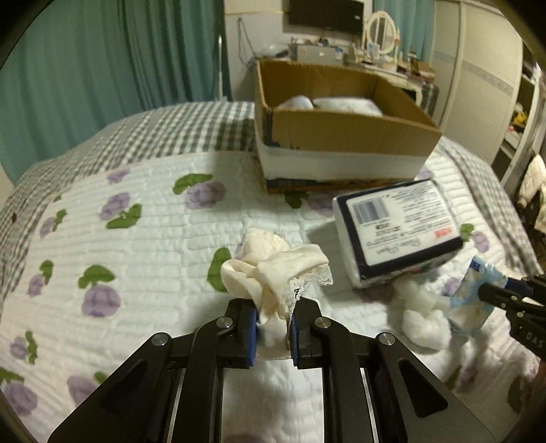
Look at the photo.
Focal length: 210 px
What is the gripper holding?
A cream-coloured cloth with a lacy edge.
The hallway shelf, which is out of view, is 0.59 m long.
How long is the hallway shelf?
The hallway shelf is 0.59 m long.
What's the spatial distance between the open cardboard box at (341, 125) and the surface at (147, 87)?
2.129 meters.
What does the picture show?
A black gripper holds a cream lacy cloth above a bed with a floral cover, where an open cardboard box, a labelled package and some crumpled items lie, with another black gripper at the right.
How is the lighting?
The scene is lit brightly enough to see the bed and the items on it clearly.
